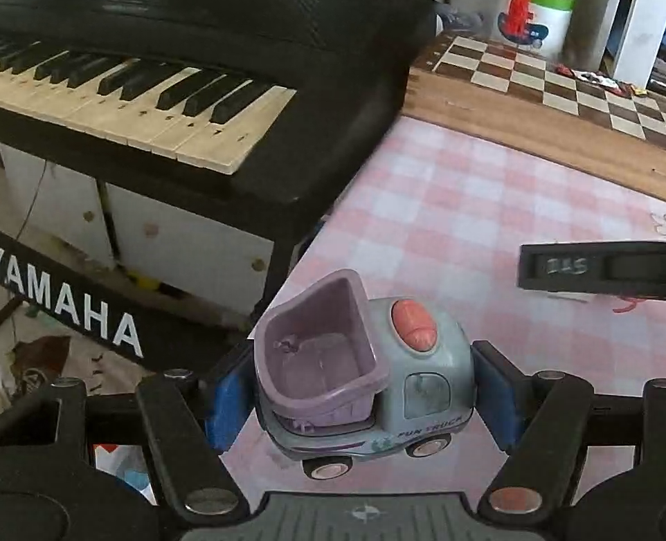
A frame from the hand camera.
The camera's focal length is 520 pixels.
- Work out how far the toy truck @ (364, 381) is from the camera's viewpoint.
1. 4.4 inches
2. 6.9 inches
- 1
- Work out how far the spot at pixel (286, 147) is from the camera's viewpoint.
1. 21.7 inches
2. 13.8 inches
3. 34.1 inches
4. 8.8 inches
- 2
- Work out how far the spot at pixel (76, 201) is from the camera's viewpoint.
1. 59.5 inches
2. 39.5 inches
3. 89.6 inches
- 2
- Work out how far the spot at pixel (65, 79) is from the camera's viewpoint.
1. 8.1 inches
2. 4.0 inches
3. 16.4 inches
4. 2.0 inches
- 3
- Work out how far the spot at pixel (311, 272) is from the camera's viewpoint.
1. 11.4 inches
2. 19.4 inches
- 1
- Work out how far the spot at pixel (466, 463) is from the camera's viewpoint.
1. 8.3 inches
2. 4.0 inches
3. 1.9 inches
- 1
